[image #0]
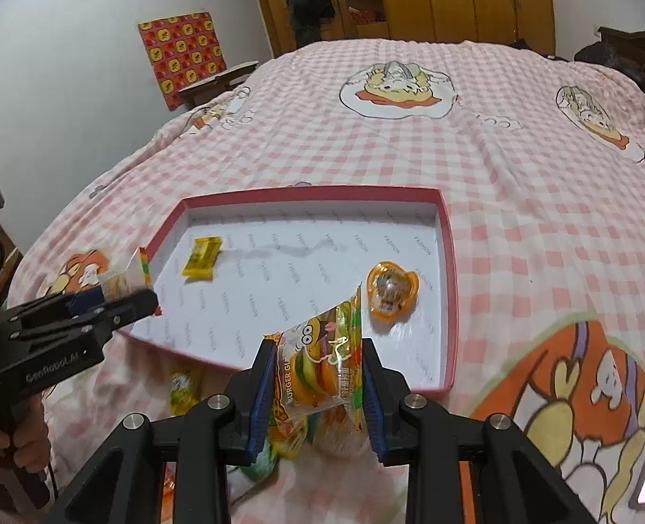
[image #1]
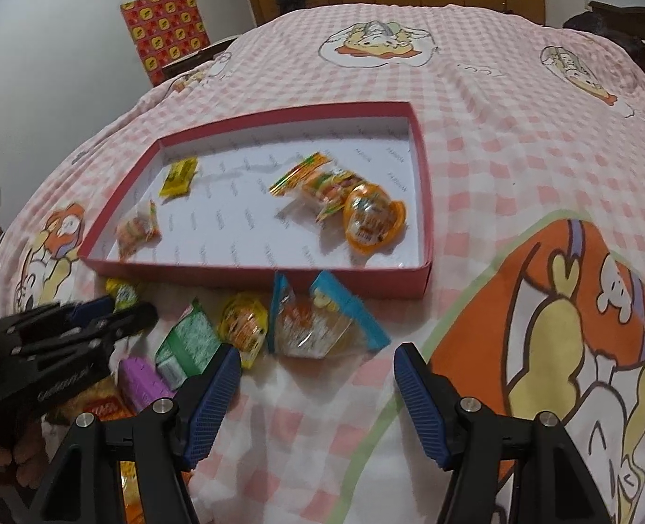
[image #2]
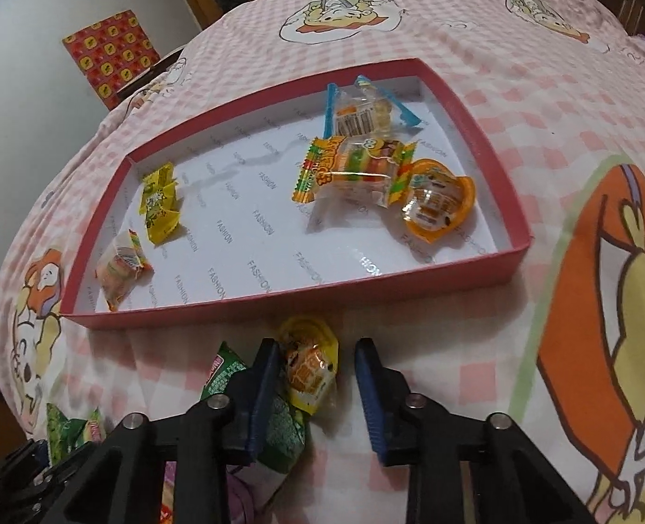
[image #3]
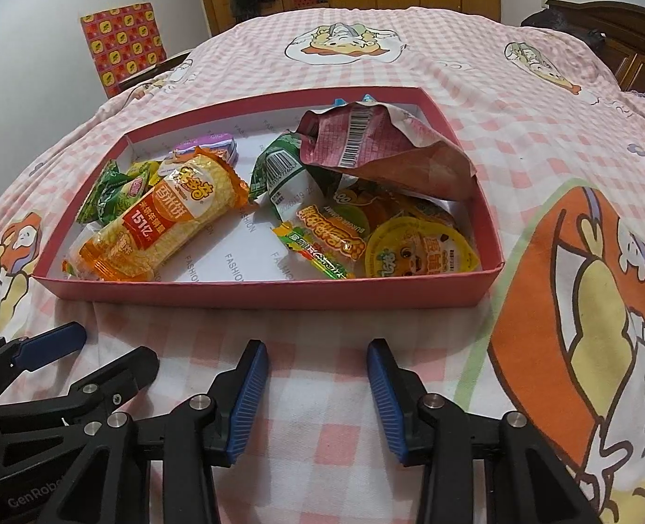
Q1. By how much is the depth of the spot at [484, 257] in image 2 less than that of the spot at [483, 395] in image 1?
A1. 2.6 centimeters

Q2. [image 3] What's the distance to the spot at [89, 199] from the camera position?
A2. 16.9 centimeters

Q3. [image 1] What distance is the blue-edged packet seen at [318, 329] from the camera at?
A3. 12.6 centimeters

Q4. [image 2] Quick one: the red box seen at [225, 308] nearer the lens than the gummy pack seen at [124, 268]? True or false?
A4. true

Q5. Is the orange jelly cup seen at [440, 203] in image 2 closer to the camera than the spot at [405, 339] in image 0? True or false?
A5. true

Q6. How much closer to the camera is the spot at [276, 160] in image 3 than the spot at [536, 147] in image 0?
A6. 20.5 centimeters

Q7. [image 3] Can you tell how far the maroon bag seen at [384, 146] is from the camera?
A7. 9.5 centimeters

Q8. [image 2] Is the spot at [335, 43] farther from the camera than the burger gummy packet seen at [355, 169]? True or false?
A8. true

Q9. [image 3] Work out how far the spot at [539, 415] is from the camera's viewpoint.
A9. 8.0 centimeters

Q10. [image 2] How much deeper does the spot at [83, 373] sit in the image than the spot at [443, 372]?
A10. 5.4 centimeters

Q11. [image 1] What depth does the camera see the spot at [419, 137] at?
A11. 18.8 centimeters

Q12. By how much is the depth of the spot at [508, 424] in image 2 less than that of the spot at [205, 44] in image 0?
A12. 178.3 centimeters

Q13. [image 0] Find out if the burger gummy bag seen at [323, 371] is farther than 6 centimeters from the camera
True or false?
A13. true

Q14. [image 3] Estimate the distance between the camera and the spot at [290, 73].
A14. 39.4 centimeters

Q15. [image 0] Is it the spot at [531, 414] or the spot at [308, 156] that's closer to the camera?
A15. the spot at [531, 414]

